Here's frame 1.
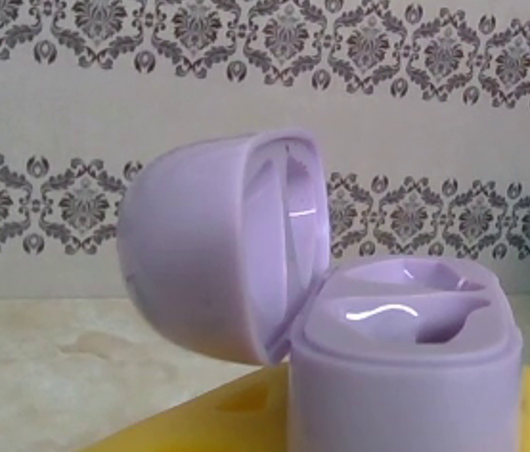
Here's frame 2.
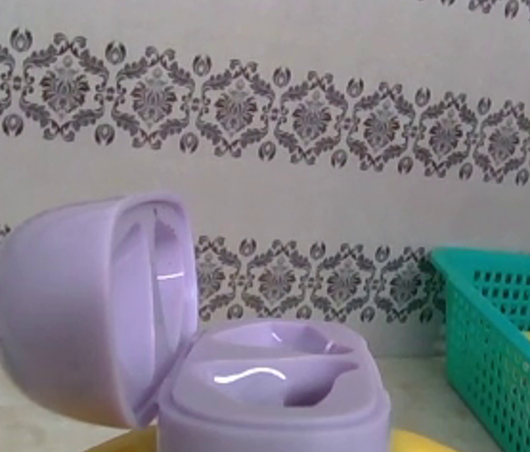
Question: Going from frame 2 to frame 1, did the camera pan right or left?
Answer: left

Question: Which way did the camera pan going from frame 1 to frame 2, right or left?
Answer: right

